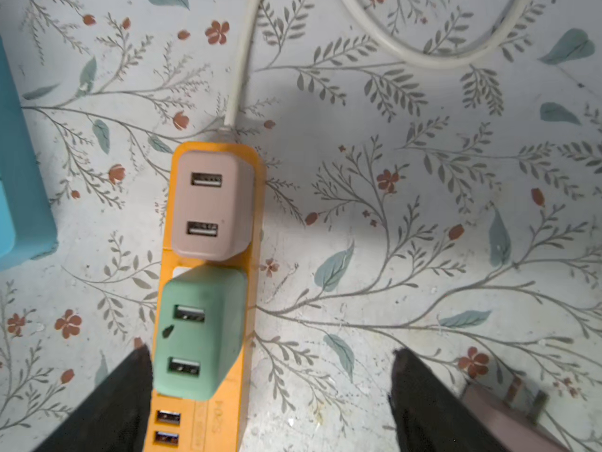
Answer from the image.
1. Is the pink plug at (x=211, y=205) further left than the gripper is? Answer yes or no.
Yes
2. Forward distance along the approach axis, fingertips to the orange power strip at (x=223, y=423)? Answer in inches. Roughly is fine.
1 inch
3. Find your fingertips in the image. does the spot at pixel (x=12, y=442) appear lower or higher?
Lower
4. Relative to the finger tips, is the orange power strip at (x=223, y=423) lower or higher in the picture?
Lower
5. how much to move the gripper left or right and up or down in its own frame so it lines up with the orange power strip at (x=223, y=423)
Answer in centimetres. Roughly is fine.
2 centimetres left, then 8 centimetres down
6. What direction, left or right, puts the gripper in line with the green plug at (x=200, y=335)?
Left
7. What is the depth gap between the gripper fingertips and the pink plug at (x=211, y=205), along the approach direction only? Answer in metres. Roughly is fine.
0.05 metres
